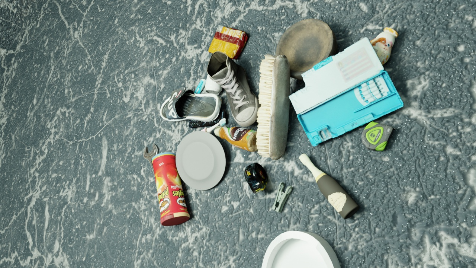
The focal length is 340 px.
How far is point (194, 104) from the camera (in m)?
1.07
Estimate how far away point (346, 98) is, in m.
0.79
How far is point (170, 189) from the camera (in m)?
1.02
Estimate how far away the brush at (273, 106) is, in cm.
87.9
